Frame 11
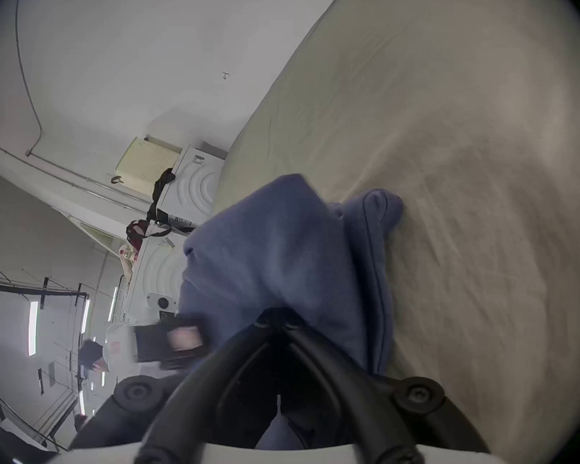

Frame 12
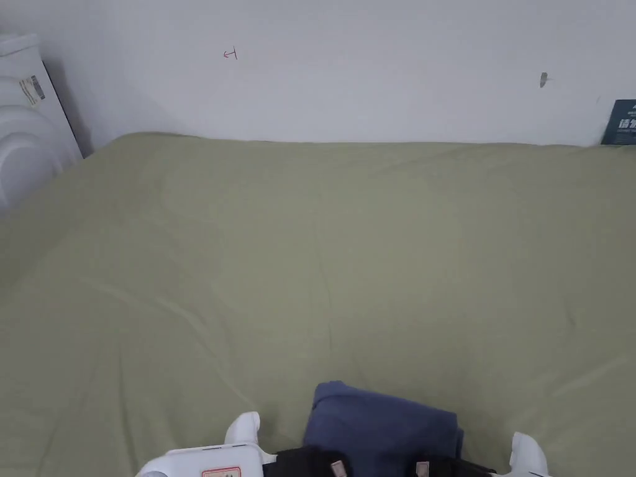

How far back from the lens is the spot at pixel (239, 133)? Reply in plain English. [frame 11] Estimated at 126.9 centimetres.
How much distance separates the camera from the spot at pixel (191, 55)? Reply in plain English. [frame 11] Approximately 74.5 centimetres.
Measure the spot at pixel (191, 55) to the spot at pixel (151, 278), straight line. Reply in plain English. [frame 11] I get 125.9 centimetres.
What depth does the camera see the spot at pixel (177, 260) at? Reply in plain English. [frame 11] Approximately 103.9 centimetres.
